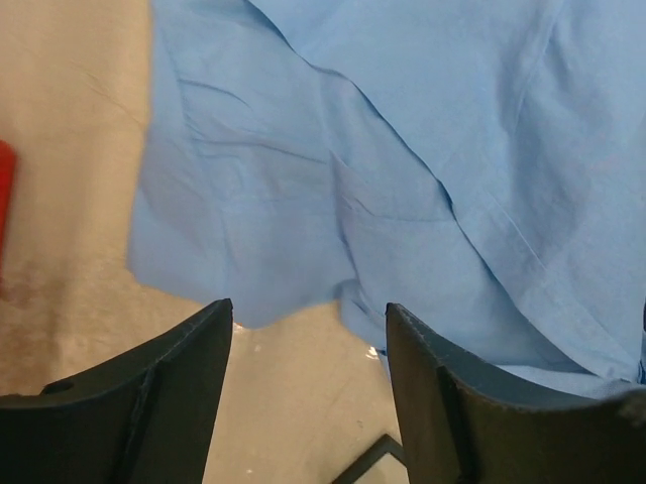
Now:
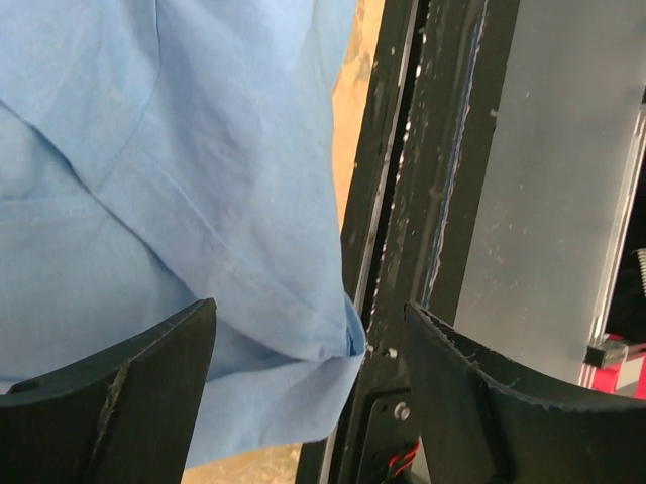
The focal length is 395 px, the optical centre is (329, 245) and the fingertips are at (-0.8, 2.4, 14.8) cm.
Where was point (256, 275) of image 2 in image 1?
[564, 294]
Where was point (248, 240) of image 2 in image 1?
[563, 267]
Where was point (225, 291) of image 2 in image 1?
[537, 302]
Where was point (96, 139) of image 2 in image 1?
[467, 187]
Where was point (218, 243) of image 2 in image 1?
[538, 266]
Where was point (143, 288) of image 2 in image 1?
[473, 286]
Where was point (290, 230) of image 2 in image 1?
[601, 265]
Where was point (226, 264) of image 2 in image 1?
[541, 282]
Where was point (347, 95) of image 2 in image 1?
out of view
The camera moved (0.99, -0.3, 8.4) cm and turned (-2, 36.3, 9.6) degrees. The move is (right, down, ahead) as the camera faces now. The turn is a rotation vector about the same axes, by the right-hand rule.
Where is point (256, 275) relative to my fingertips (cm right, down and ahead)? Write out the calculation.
Same point in image 1: (564, 294)
Lens distortion: small, but the point shifts too little to triangulate reliably
Depth: about 16.5 cm
Right of the camera = (x - centre x) * depth / focal length = (256 - 329) * 16.5 / 395 = -3.0 cm
Down from the camera = (y - centre y) * depth / focal length = (275 - 245) * 16.5 / 395 = 1.3 cm
Offset = (right, down, depth) - fingertips = (-3.0, 1.3, 16.5) - (-0.8, 2.4, 14.8) = (-2.2, -1.1, 1.7) cm
If I closed now, would that point be between the fingertips? no
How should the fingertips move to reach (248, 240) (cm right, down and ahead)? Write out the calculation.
Same point in image 1: (563, 267)
Lens distortion: too large to triangulate
Depth: about 16.0 cm
Right of the camera = (x - centre x) * depth / focal length = (248 - 329) * 16.0 / 395 = -3.3 cm
Down from the camera = (y - centre y) * depth / focal length = (240 - 245) * 16.0 / 395 = -0.2 cm
Offset = (right, down, depth) - fingertips = (-3.3, -0.2, 16.0) - (-0.8, 2.4, 14.8) = (-2.5, -2.6, 1.2) cm
If I closed now, would that point be between the fingertips? no
